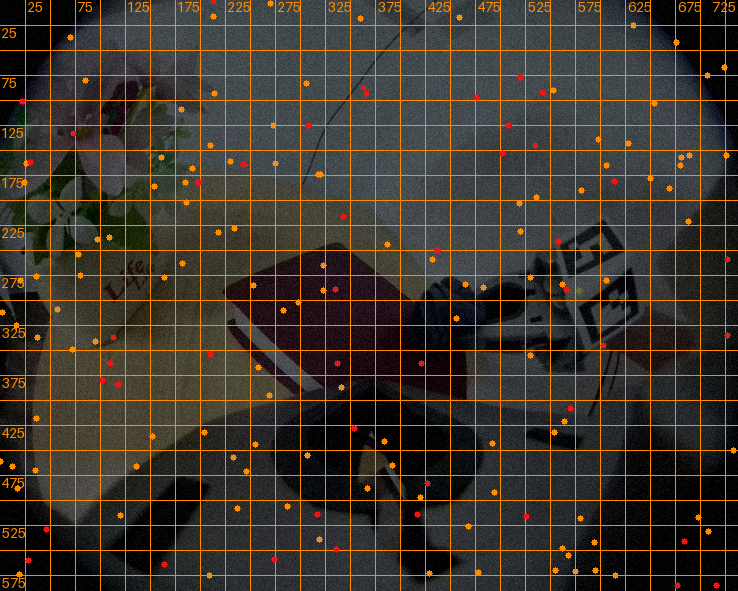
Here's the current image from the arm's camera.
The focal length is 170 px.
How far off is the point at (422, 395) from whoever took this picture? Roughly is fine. about 3 inches
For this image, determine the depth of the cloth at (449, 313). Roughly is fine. about 6 inches
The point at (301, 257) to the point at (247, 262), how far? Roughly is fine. about 3 inches
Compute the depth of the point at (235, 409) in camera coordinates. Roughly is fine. about 4 inches
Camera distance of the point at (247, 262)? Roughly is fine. about 7 inches
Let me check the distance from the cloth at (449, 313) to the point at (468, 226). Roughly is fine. about 12 inches
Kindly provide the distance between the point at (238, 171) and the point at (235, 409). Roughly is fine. about 20 inches
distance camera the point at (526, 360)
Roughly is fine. about 11 inches
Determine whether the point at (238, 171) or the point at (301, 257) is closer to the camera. the point at (301, 257)
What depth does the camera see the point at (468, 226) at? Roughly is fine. about 14 inches
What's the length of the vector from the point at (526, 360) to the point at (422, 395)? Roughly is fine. about 14 inches
